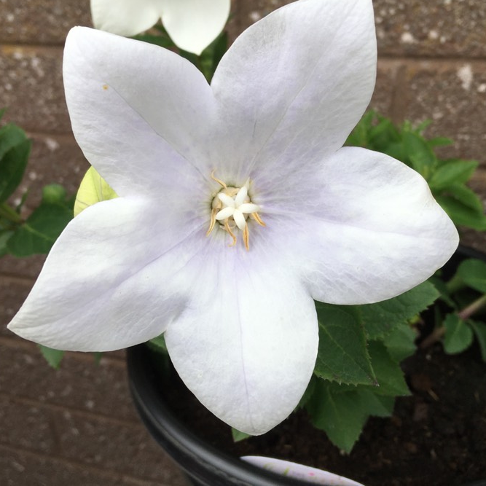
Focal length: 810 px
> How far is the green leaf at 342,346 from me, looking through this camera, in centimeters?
13 centimeters.
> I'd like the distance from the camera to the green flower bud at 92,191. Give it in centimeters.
12 centimeters.
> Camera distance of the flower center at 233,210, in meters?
0.12 meters.
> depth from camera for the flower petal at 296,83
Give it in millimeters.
114 millimeters.
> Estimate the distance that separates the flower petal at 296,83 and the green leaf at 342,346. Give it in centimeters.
4 centimeters.
